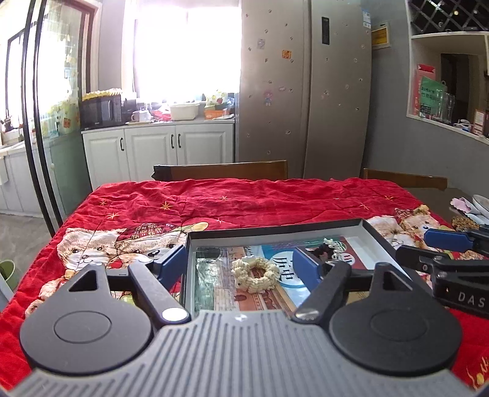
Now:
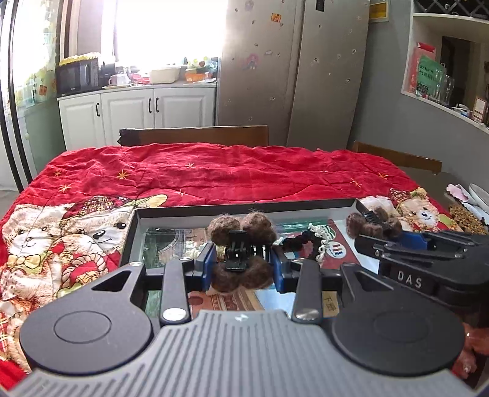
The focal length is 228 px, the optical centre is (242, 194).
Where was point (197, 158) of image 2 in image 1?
[229, 192]
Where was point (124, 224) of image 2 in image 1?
[174, 245]
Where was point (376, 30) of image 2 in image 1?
[379, 57]
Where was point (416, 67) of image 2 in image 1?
[418, 90]
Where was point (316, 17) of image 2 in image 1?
[323, 51]
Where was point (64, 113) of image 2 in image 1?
[88, 146]
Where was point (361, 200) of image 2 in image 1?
[367, 220]
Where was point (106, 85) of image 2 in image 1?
[129, 120]
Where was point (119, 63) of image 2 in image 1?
[140, 99]
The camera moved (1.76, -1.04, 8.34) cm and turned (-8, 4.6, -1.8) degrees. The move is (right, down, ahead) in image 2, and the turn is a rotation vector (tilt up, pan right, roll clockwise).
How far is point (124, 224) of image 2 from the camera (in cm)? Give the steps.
Match in image 1: (174, 245)
Lens distortion: too large to triangulate
Depth: about 28.3 cm
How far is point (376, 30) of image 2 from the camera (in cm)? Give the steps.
Match in image 1: (379, 57)
Lens distortion: too large to triangulate
Depth: about 102.6 cm
